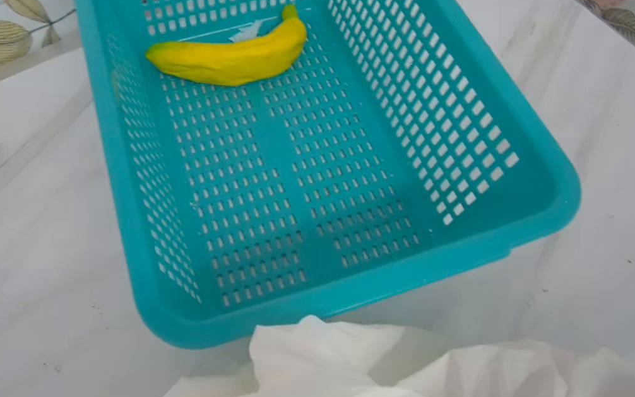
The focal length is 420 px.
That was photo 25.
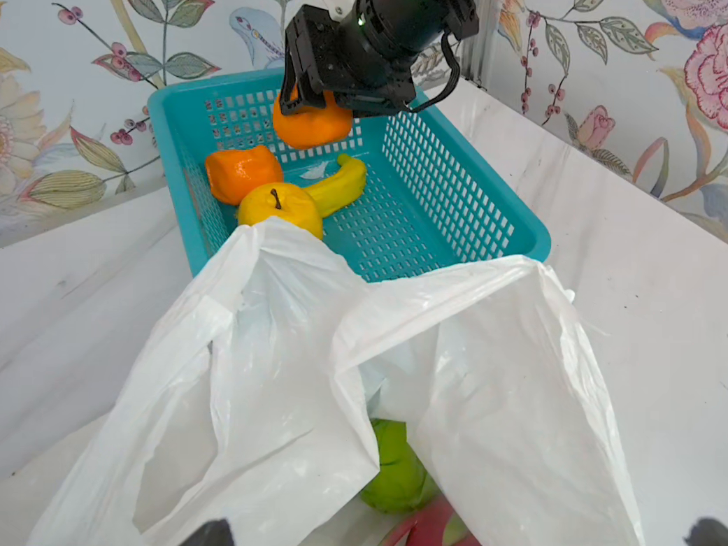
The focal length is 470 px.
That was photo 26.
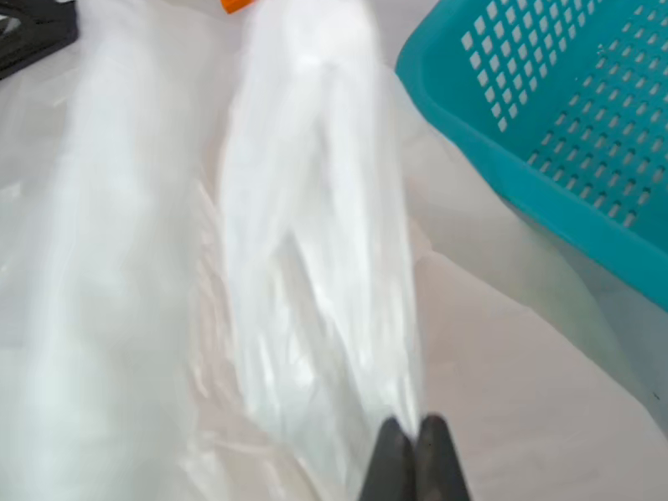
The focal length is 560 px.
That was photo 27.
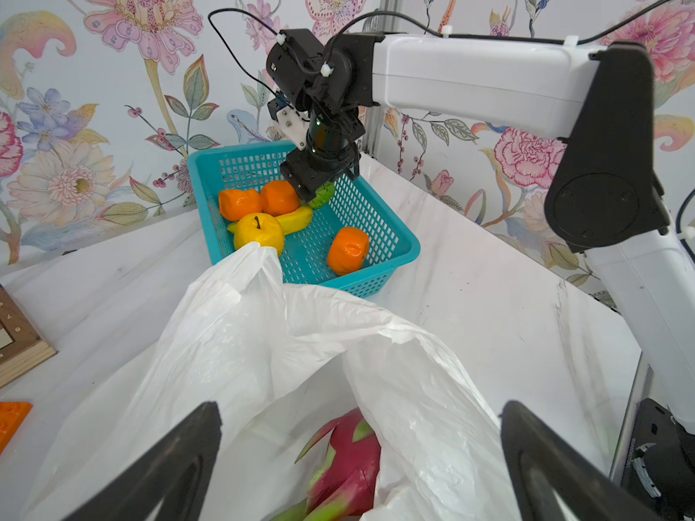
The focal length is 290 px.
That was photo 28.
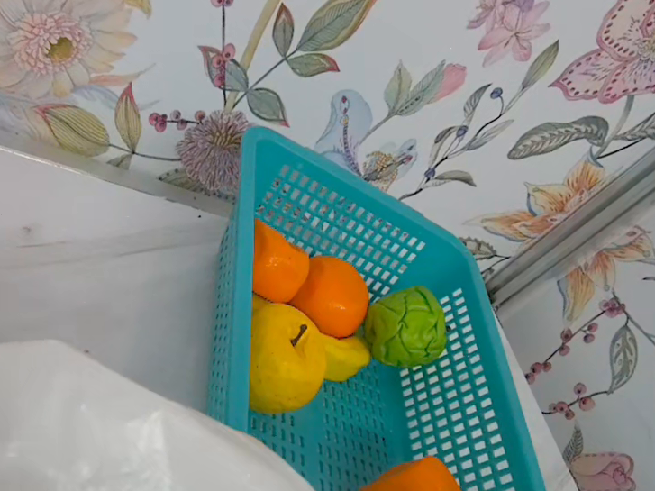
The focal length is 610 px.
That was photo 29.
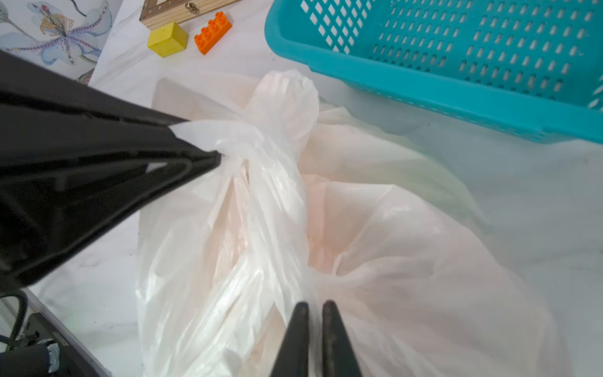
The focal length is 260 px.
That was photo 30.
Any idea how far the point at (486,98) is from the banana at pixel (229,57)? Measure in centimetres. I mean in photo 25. The point at (486,98) and the banana at pixel (229,57) sit about 21 centimetres from each other.
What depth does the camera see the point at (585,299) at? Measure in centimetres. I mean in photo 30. The image puts the point at (585,299) at a depth of 17 centimetres.
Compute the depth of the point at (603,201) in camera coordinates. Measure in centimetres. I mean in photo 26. The camera sees the point at (603,201) at a depth of 56 centimetres.
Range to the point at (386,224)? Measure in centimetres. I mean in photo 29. The camera sees the point at (386,224) at a depth of 59 centimetres.
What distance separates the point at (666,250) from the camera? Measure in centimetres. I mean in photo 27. Looking through the camera, the point at (666,250) is about 28 centimetres away.
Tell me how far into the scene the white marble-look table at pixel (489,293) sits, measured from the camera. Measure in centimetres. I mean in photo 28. The camera sees the white marble-look table at pixel (489,293) at a depth of 50 centimetres.
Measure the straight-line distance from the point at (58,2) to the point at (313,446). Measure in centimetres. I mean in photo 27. The point at (313,446) lies at a distance from the point at (58,2) of about 14 centimetres.
